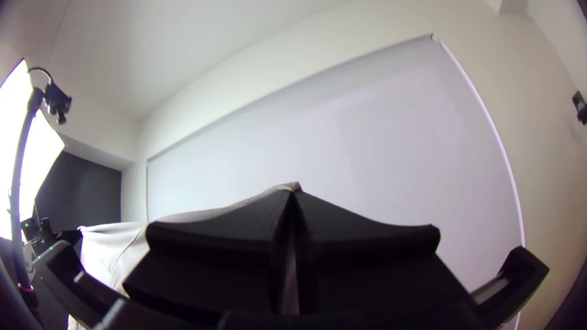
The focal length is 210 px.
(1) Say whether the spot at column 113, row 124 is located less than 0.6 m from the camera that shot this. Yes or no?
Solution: No
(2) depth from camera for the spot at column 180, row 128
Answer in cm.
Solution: About 116.2 cm from the camera.
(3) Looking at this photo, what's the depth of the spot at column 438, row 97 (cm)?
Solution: Somewhere near 63.9 cm.
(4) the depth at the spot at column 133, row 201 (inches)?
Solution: About 47.7 in.
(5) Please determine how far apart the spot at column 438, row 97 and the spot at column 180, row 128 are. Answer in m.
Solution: 1.344 m or so.
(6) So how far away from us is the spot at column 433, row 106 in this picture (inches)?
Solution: Somewhere near 25.2 in.
